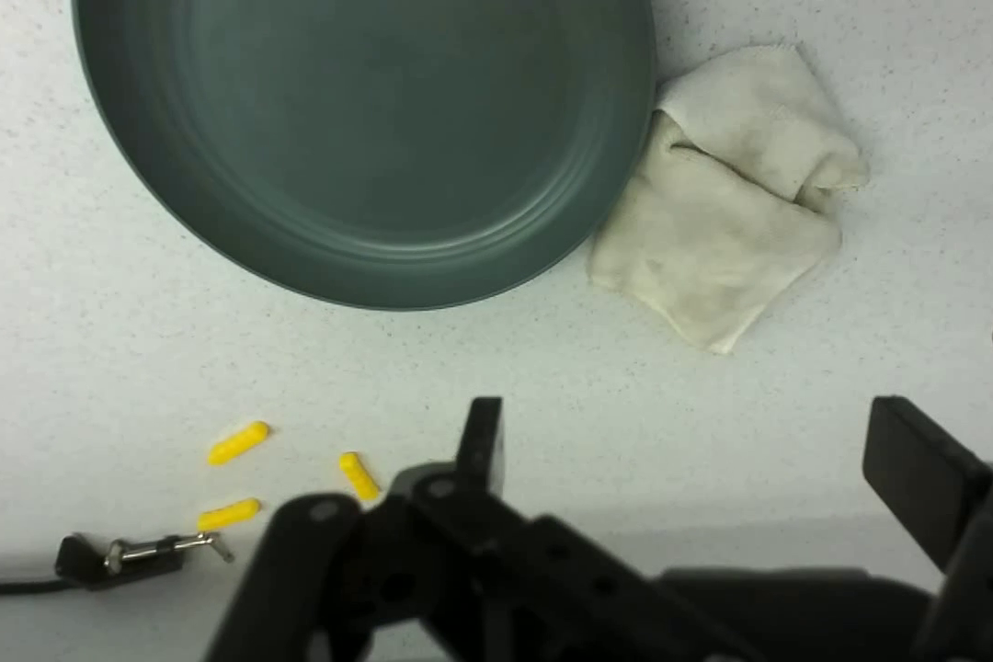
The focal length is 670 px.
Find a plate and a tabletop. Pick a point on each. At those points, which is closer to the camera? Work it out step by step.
Plate: at (376, 120), depth ≈ 34.6 cm
Tabletop: at (550, 369), depth ≈ 48.6 cm
Depths: 34.6 < 48.6
Closer to the camera: plate
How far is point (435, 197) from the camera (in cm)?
37.7
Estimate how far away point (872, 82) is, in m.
0.36
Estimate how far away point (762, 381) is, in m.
0.52
